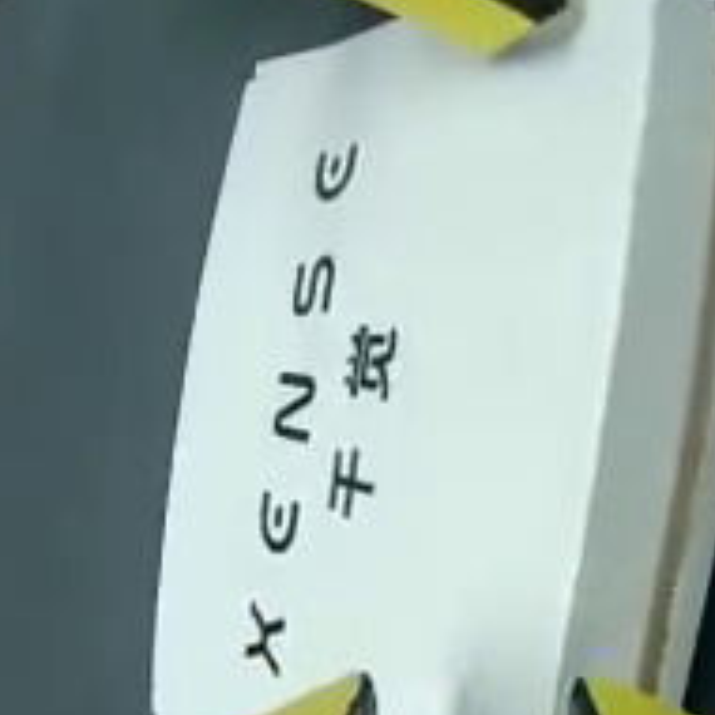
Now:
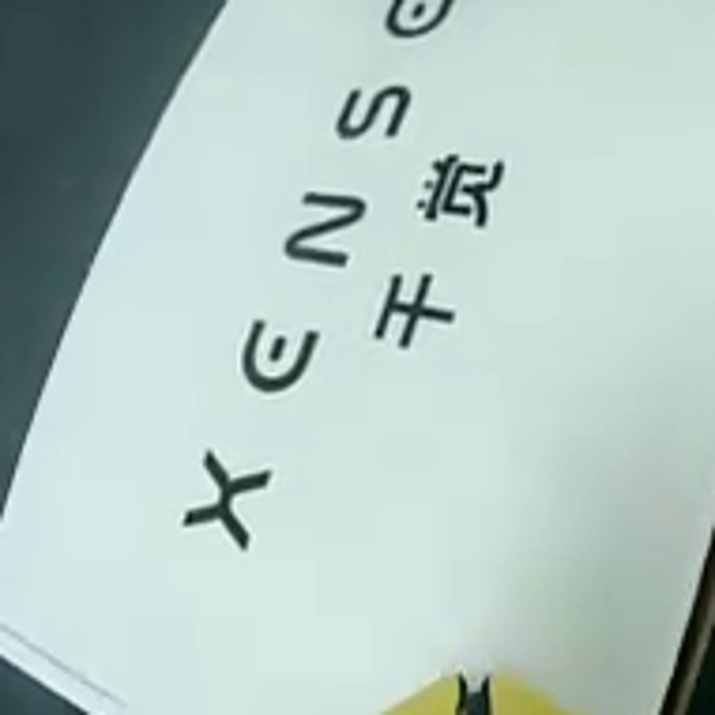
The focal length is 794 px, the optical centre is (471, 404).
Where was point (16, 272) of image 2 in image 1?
[142, 403]
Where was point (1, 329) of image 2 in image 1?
[140, 454]
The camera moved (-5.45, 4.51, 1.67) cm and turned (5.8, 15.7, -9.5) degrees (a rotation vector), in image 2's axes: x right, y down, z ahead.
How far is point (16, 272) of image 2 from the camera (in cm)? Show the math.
Same point in image 1: (142, 403)
Lens distortion: too large to triangulate
Depth by eye ≈ 23.9 cm
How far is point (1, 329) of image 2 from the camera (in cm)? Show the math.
Same point in image 1: (140, 454)
Lens distortion: too large to triangulate
Depth by eye ≈ 23.4 cm
